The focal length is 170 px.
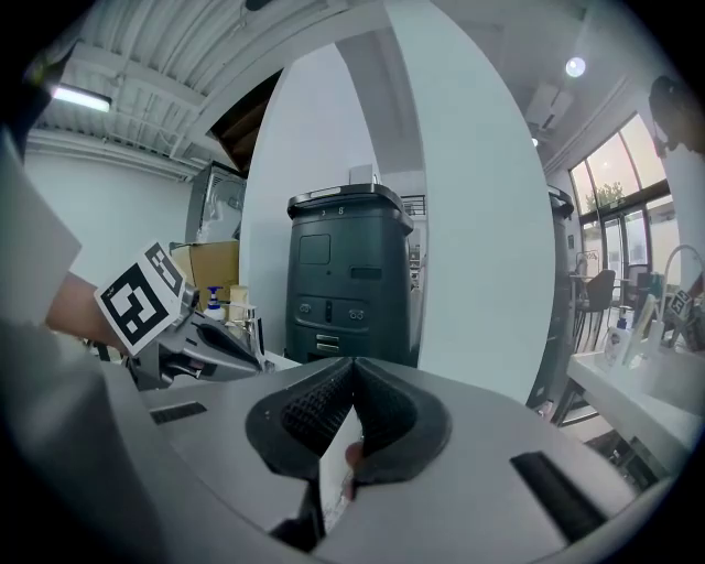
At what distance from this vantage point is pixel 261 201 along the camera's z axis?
2.479 feet

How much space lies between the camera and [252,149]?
1661mm

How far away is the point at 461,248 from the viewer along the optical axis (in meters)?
0.216

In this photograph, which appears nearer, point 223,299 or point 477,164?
point 477,164

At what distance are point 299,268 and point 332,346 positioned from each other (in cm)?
36.4

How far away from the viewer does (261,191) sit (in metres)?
0.747

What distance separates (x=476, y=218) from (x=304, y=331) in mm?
713

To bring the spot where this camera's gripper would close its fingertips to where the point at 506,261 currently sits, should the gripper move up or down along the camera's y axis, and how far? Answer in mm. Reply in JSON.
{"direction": "up", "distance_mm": 76}

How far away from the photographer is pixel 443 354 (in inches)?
8.98

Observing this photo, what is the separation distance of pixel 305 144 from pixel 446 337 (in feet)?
4.629

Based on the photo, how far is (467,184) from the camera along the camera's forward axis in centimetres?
20.5

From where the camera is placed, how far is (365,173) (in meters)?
1.681

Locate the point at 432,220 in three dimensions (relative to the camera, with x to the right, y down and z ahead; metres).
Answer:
(0.117, -0.085, 0.229)

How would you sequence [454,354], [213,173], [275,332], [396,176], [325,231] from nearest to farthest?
1. [454,354]
2. [325,231]
3. [275,332]
4. [213,173]
5. [396,176]

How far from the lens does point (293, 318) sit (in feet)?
2.377

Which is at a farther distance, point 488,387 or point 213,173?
point 213,173

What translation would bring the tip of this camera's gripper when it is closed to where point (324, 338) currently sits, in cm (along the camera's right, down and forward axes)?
(-11.7, 20.1, 55.9)

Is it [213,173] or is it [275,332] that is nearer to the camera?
[275,332]

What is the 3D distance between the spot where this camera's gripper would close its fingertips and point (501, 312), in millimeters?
240

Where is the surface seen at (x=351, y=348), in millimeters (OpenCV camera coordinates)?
(-8, 280, 626)

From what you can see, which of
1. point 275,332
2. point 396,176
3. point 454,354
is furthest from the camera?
point 396,176

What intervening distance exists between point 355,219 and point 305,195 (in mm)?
233

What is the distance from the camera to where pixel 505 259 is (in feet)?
0.627

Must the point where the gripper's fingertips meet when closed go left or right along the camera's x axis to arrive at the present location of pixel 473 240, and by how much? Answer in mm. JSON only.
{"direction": "right", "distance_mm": 179}

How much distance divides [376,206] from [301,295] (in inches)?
19.03

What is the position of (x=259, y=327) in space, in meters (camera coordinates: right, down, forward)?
(-0.192, 0.101, 0.304)

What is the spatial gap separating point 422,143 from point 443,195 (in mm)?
105
